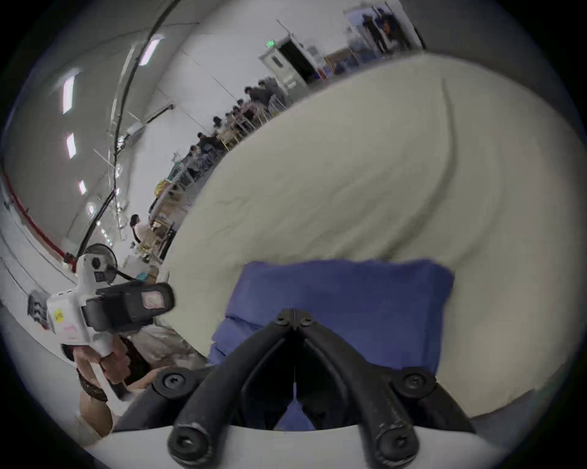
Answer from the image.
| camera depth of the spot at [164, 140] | 725.0cm |
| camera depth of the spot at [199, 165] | 616.6cm |
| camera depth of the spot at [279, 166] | 50.6cm |
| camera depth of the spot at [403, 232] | 18.3cm |
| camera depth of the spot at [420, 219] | 17.4cm |
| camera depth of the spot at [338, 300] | 18.4cm |
